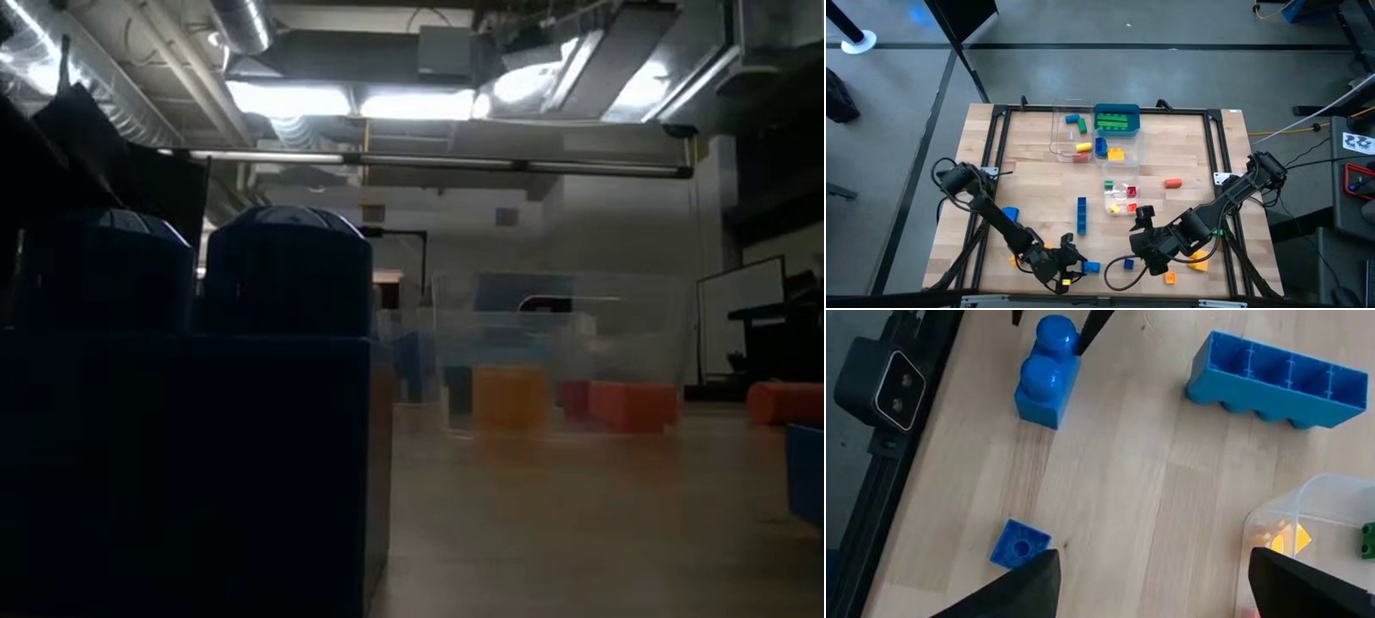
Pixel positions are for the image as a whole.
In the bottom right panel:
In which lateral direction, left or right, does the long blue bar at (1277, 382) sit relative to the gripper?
right
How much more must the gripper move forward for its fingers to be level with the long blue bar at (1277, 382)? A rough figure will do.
19 centimetres
